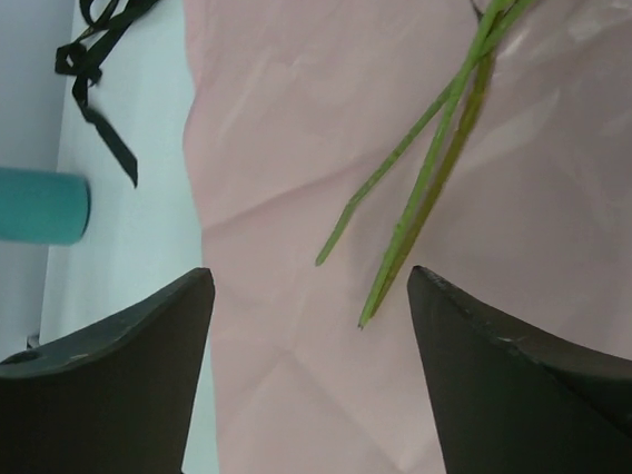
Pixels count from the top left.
- the depth at point 379,335? Report lengths in centimeters. No need to be exact.
= 26
- Tell me how far into the scene point 471,253 sits, measured from the camera. Report lengths in centimeters. No need to be exact.
= 22
- Going by depth from the camera, is point 372,96 the nearer one relative to point 427,352? (Y/N)
= N.
